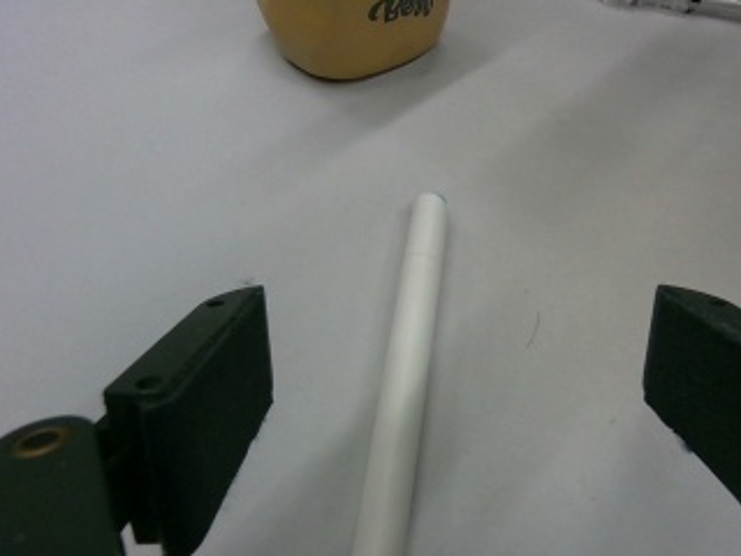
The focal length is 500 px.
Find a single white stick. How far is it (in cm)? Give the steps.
Pixel: (411, 348)
Edge pixels: (384, 373), (428, 380)
Size in the image = √((428 - 384)² + (380 - 373)²) = 45 px
Actual size ≈ 1.3 cm
Distance = focal length × actual size / size in the image = 500 × 1.3 / 45 = 14.4 cm
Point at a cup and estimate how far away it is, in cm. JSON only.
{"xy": [350, 35], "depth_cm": 19.8}
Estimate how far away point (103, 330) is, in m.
0.147
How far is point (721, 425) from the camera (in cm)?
8.0
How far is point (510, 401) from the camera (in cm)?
14.9
